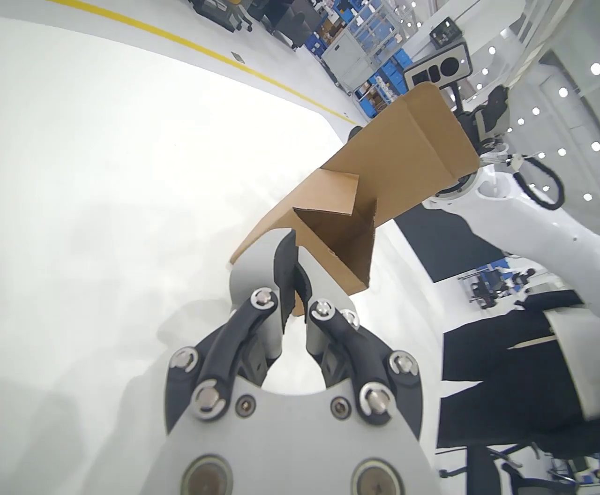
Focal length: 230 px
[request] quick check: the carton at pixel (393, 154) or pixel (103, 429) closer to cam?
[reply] pixel (103, 429)
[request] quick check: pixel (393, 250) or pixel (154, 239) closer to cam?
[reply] pixel (154, 239)
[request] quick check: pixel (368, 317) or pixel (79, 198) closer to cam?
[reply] pixel (79, 198)
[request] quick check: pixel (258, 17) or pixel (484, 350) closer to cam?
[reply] pixel (484, 350)
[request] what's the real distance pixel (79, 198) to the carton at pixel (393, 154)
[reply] approximately 22.6cm
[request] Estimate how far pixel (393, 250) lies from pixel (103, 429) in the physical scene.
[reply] approximately 51.0cm
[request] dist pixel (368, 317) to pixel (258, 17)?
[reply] approximately 456.0cm
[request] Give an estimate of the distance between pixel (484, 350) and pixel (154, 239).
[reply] approximately 91.2cm
